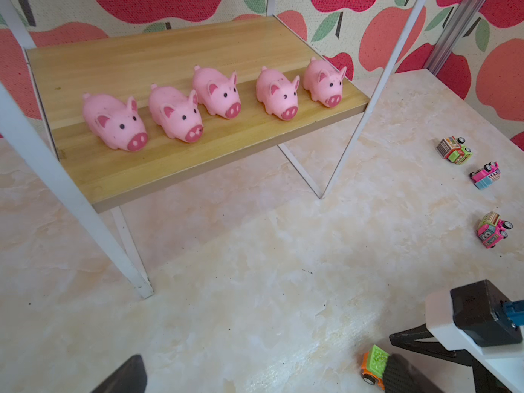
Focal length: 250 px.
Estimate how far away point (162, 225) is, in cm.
34.8
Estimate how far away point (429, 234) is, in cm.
40.4
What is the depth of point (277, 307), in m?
0.313
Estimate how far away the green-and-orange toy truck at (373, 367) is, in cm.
26.3
